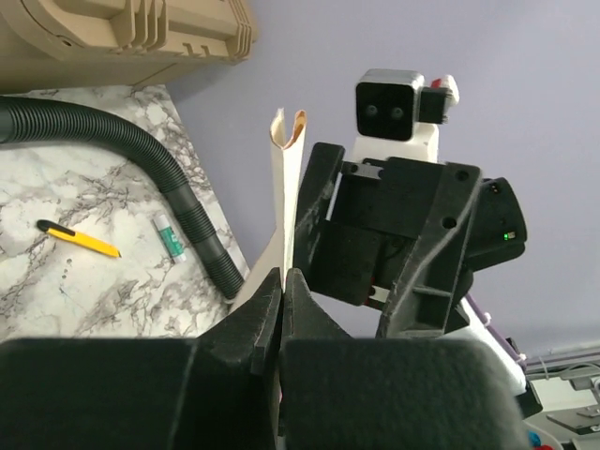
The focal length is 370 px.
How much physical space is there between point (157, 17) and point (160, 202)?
0.318m

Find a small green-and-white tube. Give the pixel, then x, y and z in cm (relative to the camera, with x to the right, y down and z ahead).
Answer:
(170,235), at (-20.9, 1.0, 57.6)

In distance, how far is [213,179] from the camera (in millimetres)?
789

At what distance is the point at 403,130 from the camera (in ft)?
0.829

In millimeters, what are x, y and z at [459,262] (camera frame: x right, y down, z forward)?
(89, 19, 207)

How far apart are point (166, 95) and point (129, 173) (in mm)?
234

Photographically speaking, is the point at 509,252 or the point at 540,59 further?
the point at 540,59

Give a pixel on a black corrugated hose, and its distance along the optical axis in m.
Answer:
(142, 159), 0.559 m

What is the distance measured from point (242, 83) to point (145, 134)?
9.68 inches

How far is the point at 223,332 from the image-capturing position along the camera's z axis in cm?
8.2

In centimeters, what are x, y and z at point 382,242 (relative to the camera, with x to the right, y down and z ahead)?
(5.2, 0.8, 24.1)

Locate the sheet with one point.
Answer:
(283, 187)

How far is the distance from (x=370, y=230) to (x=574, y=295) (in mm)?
678

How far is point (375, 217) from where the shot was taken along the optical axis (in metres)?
0.242

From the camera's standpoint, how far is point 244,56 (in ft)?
1.955

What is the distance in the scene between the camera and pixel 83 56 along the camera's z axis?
1.007ft

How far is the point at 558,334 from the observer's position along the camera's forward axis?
739 millimetres

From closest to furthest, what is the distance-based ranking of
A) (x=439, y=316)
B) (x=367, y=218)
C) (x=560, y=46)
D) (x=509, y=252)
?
(x=439, y=316), (x=367, y=218), (x=509, y=252), (x=560, y=46)

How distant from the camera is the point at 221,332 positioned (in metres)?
0.082

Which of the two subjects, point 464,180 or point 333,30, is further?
point 333,30
